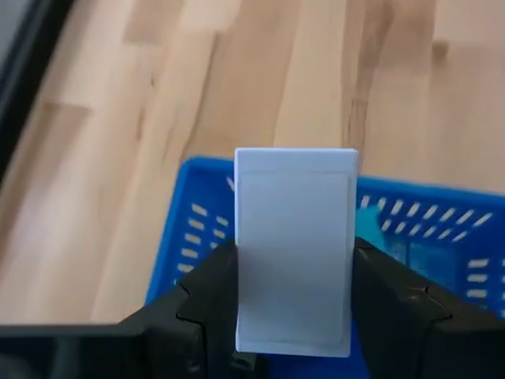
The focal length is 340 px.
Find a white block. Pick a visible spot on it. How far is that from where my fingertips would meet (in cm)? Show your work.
Where the fingertips would meet: at (294, 252), depth: about 11.0 cm
White block: at (294, 182), depth: about 9.8 cm
Forward = object depth - fingertip depth = 9.8 - 11.0 = -1.2 cm
Right of the fingertips: about -0.1 cm
Down from the fingertips: about -2.2 cm
Total distance = sqrt(forward^2 + right^2 + down^2) = sqrt((-1.2)^2 + (-0.1)^2 + (-2.2)^2) = 2.5 cm
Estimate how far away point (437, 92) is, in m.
0.204
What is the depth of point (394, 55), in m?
0.216
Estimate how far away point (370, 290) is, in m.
0.082
